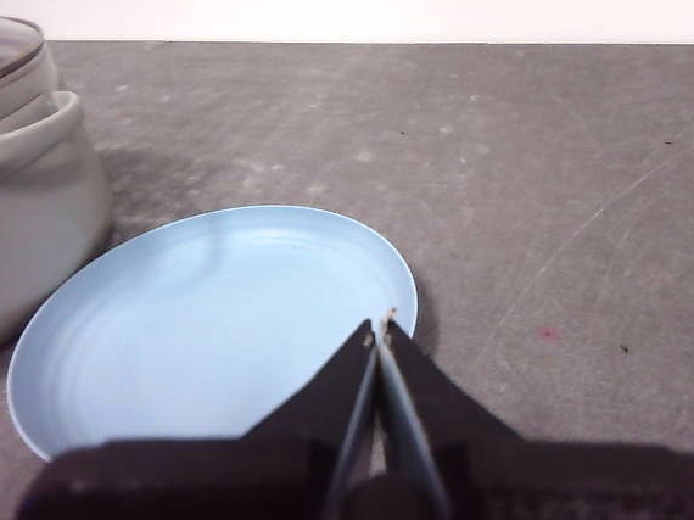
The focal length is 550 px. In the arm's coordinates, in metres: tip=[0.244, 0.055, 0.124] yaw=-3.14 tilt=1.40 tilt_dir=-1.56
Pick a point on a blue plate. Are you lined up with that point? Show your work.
Blue plate: pixel (199, 325)
Spot straight below the gripper: below the image
Gap right in the image ≈ -0.103 m
Gap up in the image ≈ 0.135 m
Image right, in the arm's axes = (cos(yaw), sin(yaw)) = (cos(-3.14), sin(-3.14)) = (-1.000, -0.002)
Image up, in the arm's axes = (-sin(yaw), cos(yaw)) = (0.002, -1.000)
Move = gap right × image right + gap up × image up = -0.103 × (-1.000, -0.002) + 0.135 × (0.002, -1.000) = (0.103, -0.135) m
Target = tip + move = (0.244, 0.055) + (0.103, -0.135) = (0.347, -0.080) m
Distance to move = √(0.103² + (-0.135)²) = 0.170 m
Lined up (within 0.02 m)? 0.170 ≥ 0.02, so no
